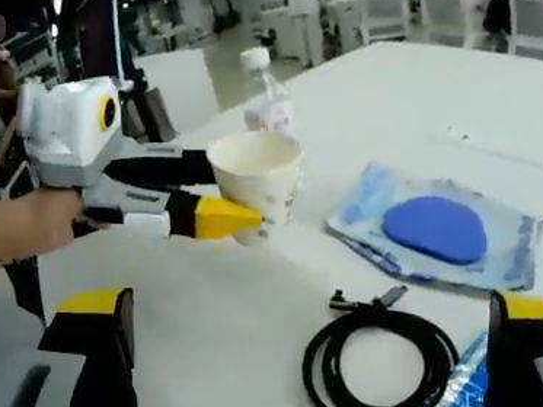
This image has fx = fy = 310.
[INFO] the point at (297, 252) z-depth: 313 millimeters.
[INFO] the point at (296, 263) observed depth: 301 millimeters.
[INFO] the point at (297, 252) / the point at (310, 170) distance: 146 millimeters.
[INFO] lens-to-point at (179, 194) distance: 215 millimeters.
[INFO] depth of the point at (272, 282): 290 millimeters.
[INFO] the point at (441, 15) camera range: 1774 millimeters.
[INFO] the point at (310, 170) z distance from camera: 420 millimeters.
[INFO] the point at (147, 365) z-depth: 241 millimeters.
